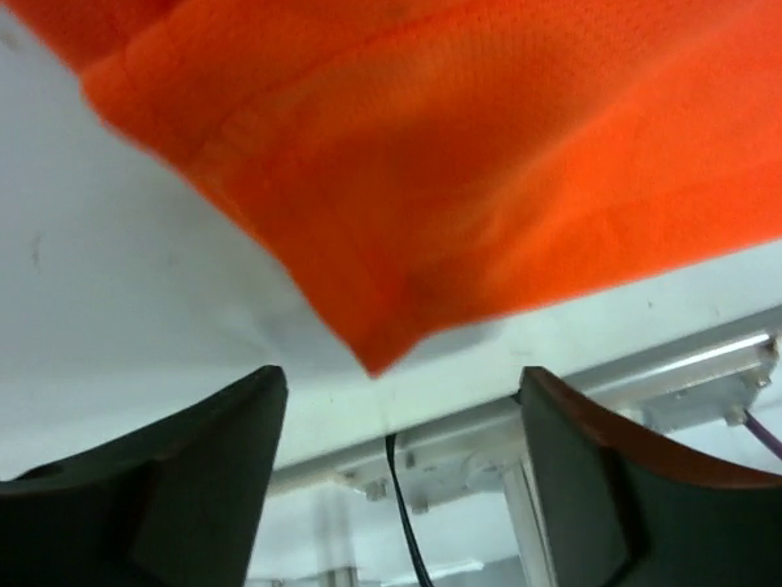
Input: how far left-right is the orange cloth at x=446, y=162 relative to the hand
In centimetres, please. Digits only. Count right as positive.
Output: +1.1
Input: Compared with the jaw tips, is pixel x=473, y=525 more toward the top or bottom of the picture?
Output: bottom
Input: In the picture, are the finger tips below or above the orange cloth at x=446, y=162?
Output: below
